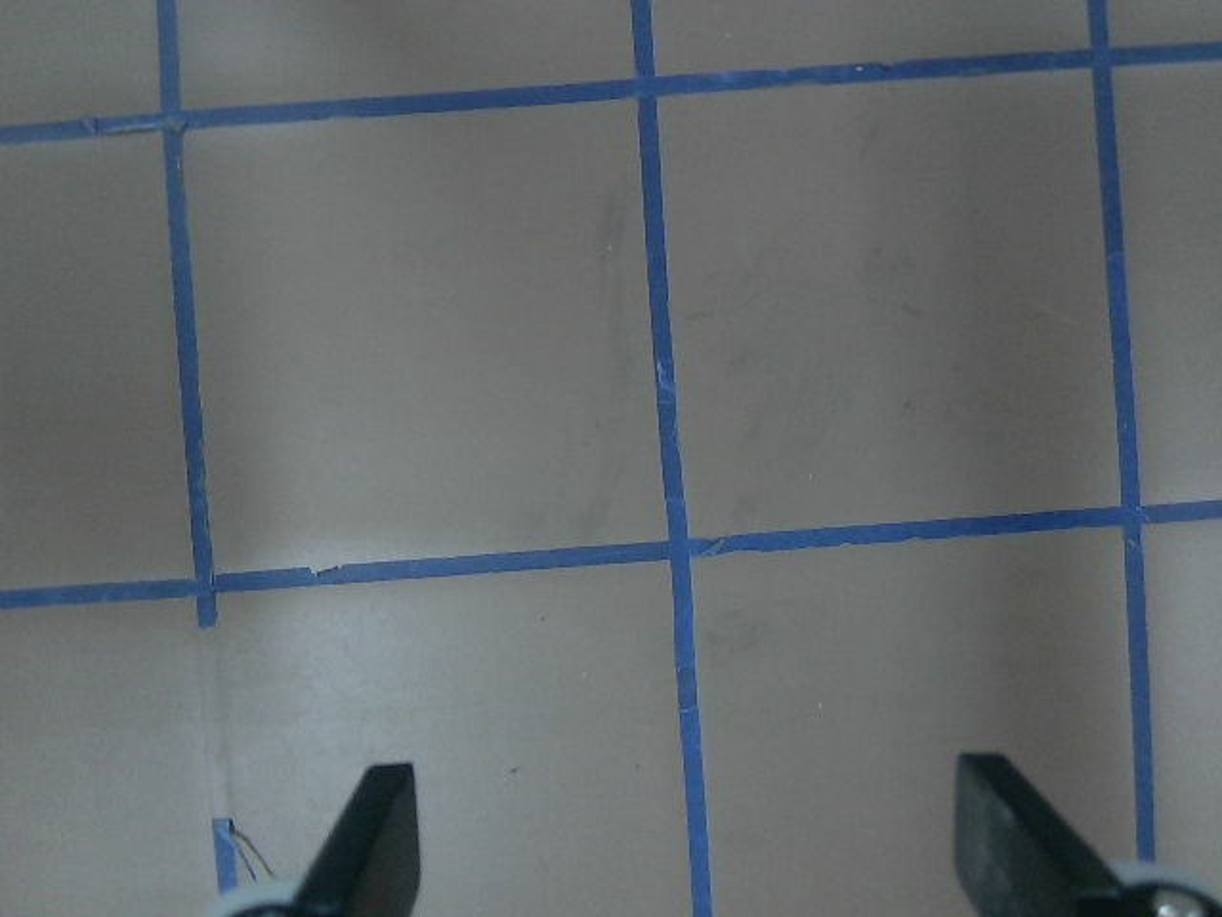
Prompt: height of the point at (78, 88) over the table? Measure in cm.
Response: 0.0

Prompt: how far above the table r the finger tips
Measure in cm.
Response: 30.2

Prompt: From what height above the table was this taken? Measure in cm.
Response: 46.0

